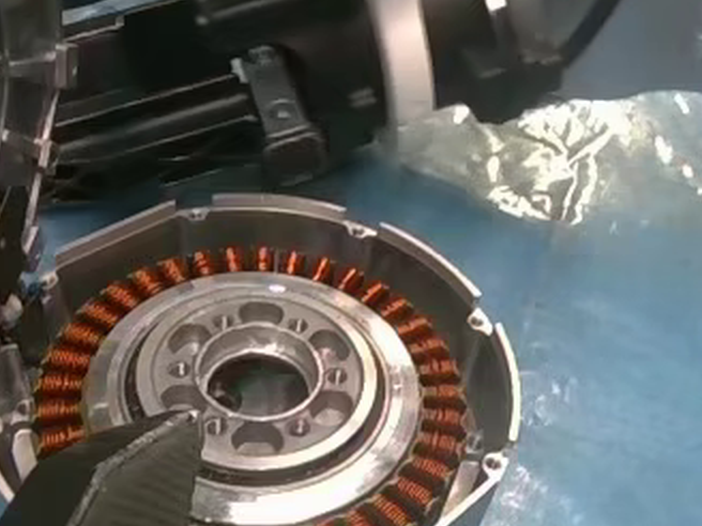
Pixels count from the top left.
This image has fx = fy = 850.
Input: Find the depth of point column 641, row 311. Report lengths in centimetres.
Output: 24.0 centimetres or so.
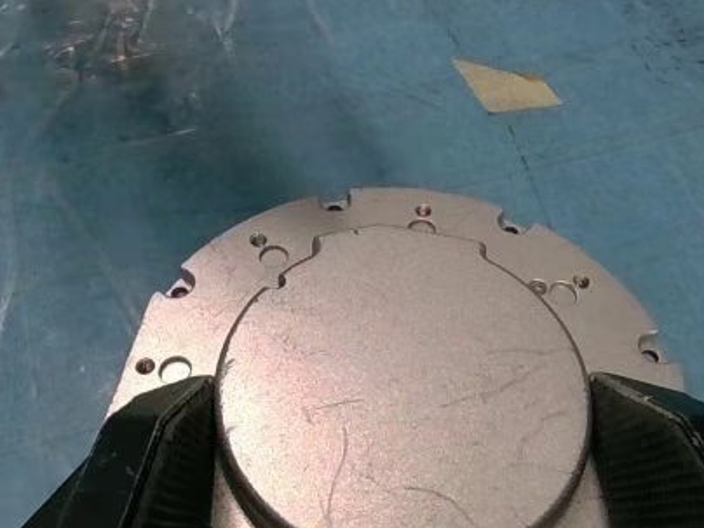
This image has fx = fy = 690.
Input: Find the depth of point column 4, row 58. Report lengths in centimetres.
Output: 21.5 centimetres or so.
